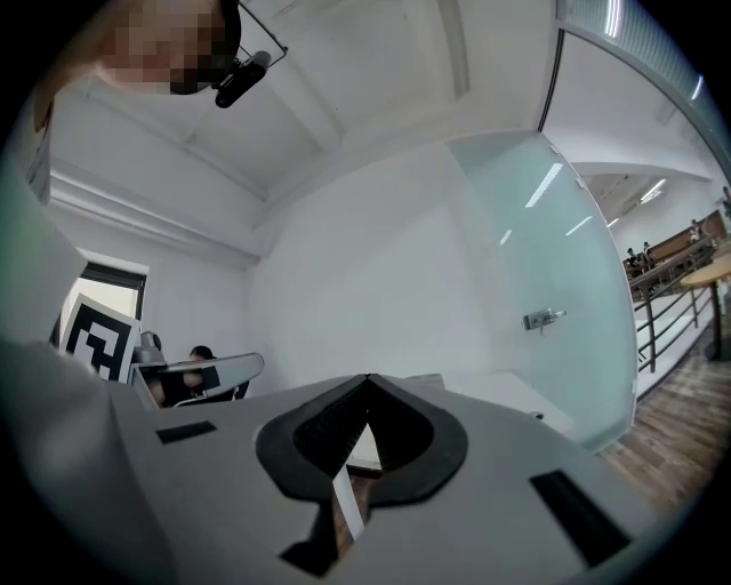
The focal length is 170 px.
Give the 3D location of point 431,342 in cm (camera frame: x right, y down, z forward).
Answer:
(36.2, 28.9, 91.4)

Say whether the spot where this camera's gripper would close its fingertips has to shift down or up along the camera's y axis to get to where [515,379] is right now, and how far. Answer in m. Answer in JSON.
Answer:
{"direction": "down", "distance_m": 0.352}

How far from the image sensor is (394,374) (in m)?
0.964

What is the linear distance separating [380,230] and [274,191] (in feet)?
6.146

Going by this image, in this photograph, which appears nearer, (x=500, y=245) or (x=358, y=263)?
(x=500, y=245)

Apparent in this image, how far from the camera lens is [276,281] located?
148.9 centimetres

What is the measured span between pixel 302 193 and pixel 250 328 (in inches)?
60.16

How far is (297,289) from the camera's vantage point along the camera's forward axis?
1368 mm

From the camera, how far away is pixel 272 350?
1393 millimetres

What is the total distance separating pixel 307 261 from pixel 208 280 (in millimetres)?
1091

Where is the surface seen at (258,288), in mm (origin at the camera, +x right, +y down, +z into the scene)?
(-1103, -23, 1596)

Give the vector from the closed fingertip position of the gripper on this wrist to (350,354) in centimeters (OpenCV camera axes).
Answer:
(-10.3, 37.1, 99.1)

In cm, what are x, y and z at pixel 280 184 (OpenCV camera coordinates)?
(-117.4, -144.8, 199.0)

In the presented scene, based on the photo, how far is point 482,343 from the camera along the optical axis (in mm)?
803

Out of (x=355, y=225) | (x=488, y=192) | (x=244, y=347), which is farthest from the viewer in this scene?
(x=244, y=347)

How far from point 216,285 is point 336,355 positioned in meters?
1.436

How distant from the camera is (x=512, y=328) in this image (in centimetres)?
74.9

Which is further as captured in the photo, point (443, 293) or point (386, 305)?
point (386, 305)

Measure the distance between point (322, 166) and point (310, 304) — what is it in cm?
161.4

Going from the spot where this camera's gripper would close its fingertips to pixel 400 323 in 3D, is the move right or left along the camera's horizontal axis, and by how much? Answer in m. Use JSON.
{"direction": "right", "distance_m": 0.207}

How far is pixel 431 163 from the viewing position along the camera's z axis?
1.068m

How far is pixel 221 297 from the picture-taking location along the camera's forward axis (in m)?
1.444

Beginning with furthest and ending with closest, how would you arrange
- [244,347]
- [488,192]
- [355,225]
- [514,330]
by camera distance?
1. [244,347]
2. [355,225]
3. [488,192]
4. [514,330]

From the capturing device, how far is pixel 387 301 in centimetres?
105.2

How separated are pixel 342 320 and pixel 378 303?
0.935 feet

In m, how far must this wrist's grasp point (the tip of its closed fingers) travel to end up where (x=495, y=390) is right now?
0.811

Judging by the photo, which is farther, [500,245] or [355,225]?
[355,225]
